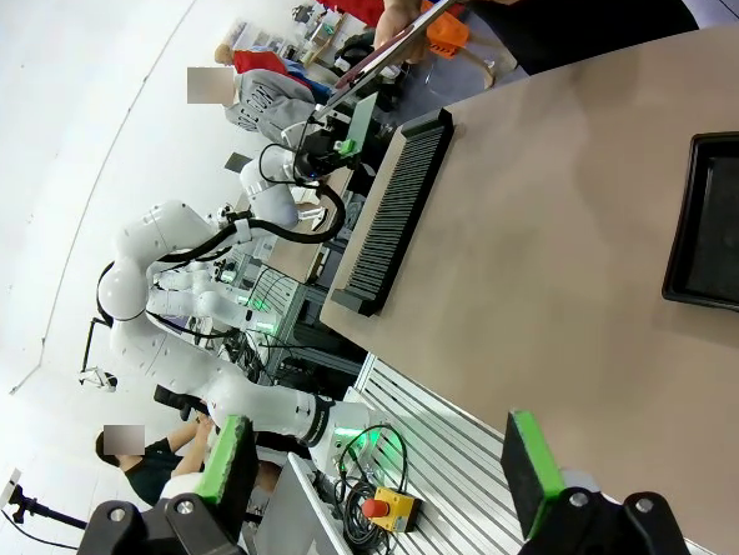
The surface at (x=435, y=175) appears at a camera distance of 94.4cm.
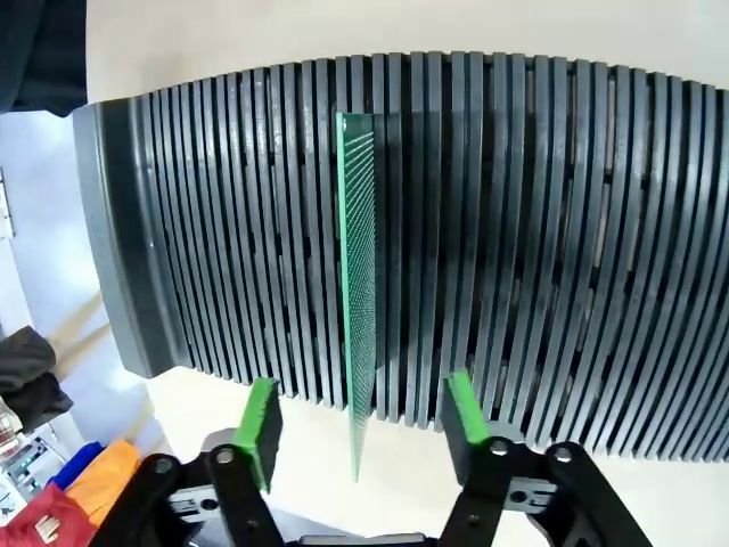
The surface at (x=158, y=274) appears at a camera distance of 23.0cm.
